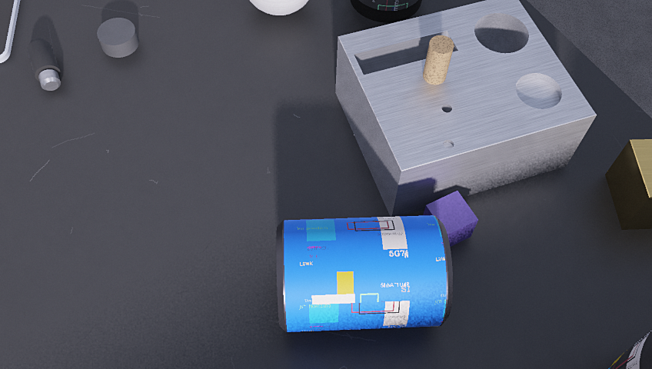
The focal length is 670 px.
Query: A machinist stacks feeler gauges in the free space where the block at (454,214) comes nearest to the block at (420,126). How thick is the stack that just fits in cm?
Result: 0.6
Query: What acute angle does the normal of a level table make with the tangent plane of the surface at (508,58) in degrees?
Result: 90
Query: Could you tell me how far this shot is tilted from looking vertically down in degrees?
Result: 31
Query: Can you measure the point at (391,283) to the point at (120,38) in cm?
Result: 33.4
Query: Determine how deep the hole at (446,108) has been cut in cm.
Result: 0.8
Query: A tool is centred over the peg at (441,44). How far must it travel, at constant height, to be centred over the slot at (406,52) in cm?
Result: 3.0
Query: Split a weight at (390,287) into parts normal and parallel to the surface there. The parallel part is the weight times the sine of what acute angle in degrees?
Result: 38
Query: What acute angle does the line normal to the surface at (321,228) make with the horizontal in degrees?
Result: 61
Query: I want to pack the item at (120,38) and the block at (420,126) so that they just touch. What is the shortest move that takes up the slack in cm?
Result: 18.3
